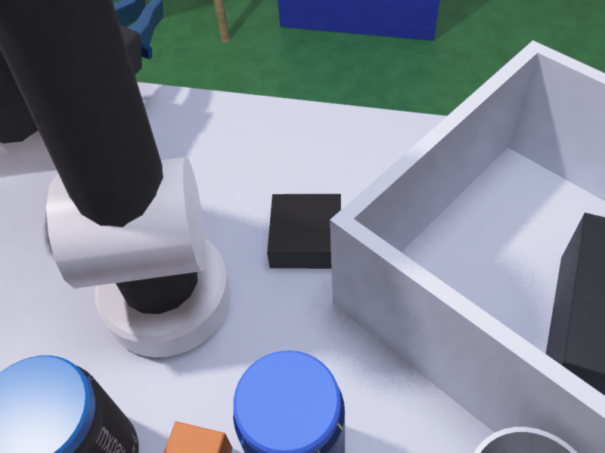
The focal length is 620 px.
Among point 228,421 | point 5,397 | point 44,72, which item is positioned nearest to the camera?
point 44,72

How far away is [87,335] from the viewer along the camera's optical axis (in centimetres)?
52.3

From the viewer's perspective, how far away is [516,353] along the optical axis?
14.41 inches

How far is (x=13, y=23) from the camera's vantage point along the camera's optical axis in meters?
0.30

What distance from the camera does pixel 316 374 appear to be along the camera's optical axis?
36.6 centimetres

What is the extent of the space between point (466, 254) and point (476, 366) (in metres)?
0.15

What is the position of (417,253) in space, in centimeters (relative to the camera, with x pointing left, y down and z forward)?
(-10.3, 2.4, 55.1)

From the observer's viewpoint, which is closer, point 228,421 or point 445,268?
point 228,421

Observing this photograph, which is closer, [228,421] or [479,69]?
[228,421]

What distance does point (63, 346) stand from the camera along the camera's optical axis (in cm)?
51.9

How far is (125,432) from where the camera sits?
430mm

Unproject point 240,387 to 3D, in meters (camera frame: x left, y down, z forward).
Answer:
(0.037, 0.095, 0.363)

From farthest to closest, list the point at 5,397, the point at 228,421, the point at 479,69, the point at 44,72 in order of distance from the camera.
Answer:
1. the point at 479,69
2. the point at 228,421
3. the point at 5,397
4. the point at 44,72

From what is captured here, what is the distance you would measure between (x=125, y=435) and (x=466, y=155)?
0.35 metres

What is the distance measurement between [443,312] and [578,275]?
0.12m

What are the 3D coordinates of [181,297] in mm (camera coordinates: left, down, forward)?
(96, 57, 491)

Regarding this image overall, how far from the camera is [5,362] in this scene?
0.51 m

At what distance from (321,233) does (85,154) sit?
23.5 cm

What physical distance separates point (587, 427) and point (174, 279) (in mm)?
296

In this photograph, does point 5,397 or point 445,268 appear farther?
point 445,268

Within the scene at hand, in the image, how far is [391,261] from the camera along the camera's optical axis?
16.10 inches

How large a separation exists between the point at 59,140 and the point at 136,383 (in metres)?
0.23

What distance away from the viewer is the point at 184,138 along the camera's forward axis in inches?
25.82
